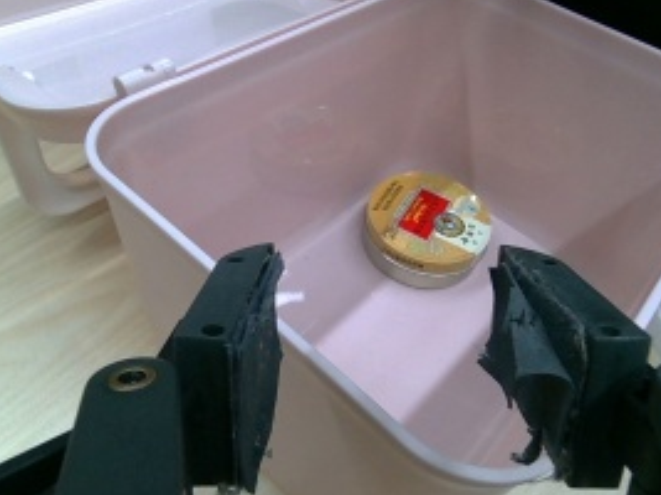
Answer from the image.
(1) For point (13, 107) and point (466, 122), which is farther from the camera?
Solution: point (466, 122)
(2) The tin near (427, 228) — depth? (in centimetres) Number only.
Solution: 28.9
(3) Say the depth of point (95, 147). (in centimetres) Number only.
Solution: 16.3
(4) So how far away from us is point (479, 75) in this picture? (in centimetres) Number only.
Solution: 29.1
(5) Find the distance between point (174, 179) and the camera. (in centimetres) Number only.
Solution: 20.8
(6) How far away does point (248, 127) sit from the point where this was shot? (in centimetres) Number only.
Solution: 22.2
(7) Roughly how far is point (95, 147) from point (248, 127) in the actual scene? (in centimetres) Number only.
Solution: 7.2
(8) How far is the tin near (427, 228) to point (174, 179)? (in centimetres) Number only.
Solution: 13.9
